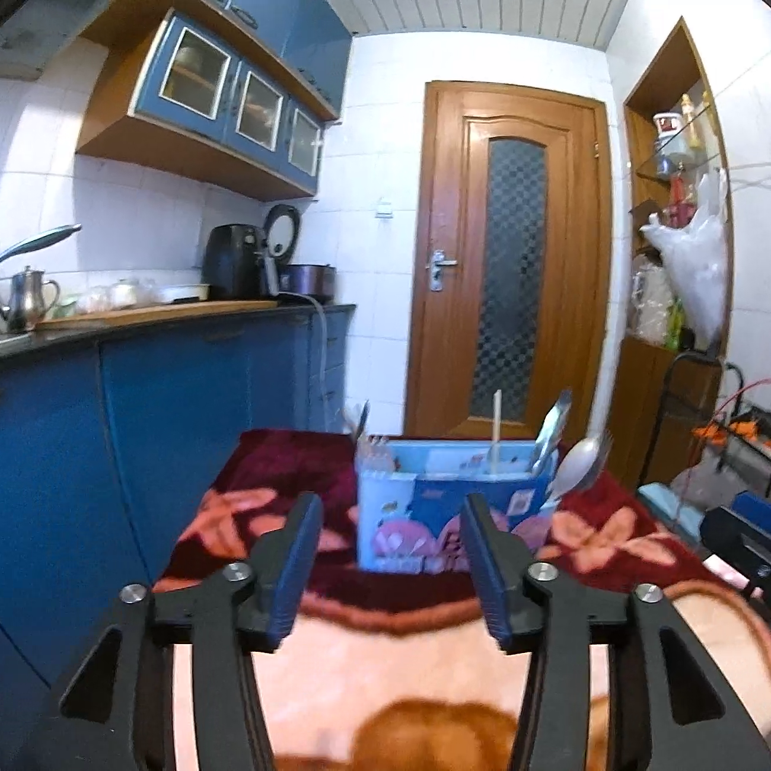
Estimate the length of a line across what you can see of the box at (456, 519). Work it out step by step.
Real size: about 12.4 cm
Endpoints: (456, 440), (456, 570)
Apparent size = 570 - 440 = 130 px
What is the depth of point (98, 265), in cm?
79.5
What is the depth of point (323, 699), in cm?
18.0
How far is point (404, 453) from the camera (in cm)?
34.3
